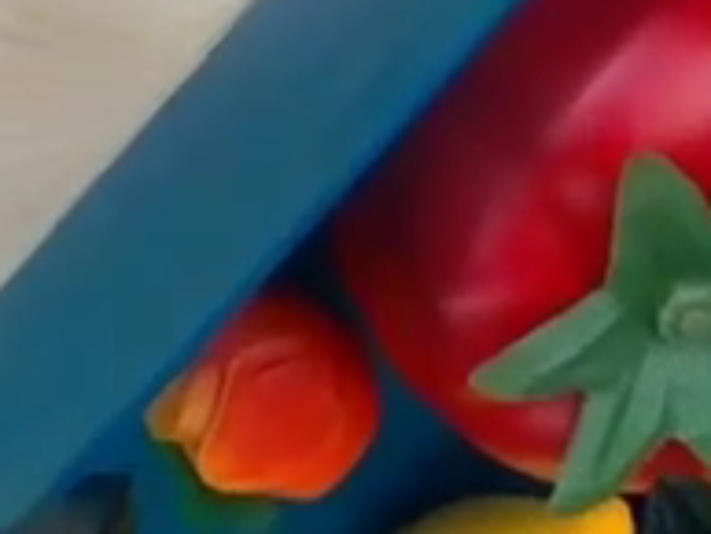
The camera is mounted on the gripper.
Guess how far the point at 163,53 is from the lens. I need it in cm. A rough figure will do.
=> Somewhere near 16 cm.
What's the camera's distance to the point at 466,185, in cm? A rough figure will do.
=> I'd estimate 12 cm.
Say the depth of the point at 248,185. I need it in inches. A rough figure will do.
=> Close to 4 in.
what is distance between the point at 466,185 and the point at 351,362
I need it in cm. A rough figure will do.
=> 4 cm or so.
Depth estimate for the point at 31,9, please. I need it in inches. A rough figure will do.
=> Looks like 6 in.
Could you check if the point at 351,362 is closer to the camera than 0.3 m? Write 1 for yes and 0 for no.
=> 1
